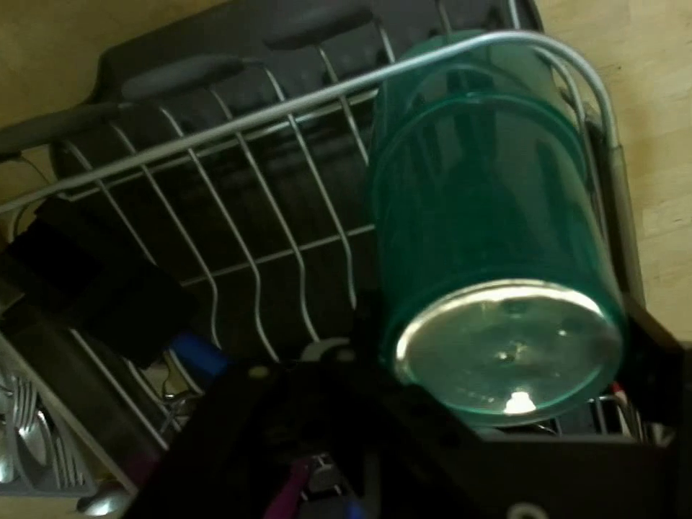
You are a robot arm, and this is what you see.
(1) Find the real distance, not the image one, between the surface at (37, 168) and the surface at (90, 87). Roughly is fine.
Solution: 72 mm
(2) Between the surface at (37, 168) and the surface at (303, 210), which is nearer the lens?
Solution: the surface at (303, 210)
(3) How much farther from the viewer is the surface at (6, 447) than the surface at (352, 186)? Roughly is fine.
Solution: 185 mm
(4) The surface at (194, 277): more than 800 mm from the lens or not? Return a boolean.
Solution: false
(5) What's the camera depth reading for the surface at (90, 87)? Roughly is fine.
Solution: 344 mm
